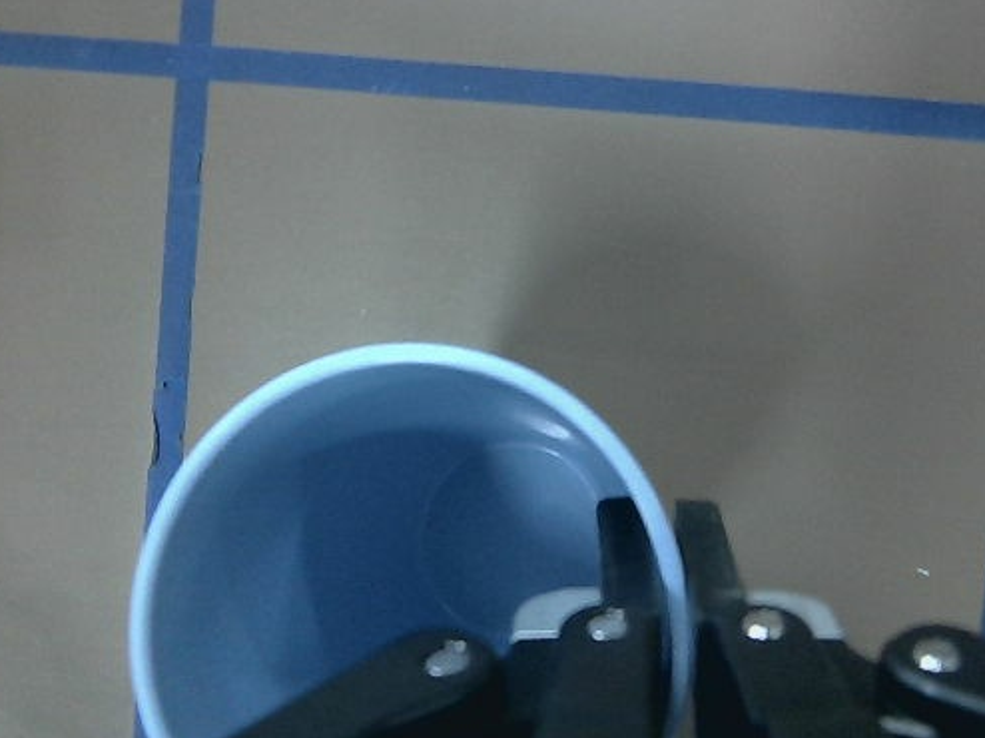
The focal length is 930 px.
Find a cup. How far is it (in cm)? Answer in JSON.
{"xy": [393, 491], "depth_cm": 22.4}
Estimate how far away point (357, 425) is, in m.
0.194
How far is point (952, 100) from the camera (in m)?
0.243
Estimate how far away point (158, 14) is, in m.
0.258
